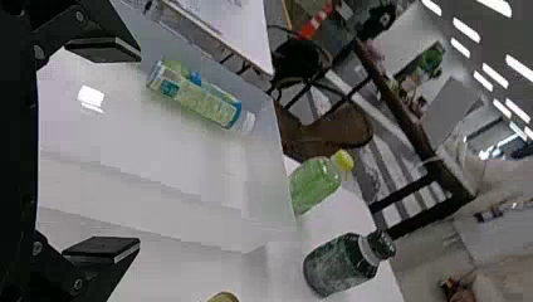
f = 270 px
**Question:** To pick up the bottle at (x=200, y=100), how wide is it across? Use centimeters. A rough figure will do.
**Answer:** 5

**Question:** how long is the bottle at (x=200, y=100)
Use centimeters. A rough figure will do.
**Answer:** 15

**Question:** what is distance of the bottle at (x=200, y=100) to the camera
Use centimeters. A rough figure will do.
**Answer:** 42

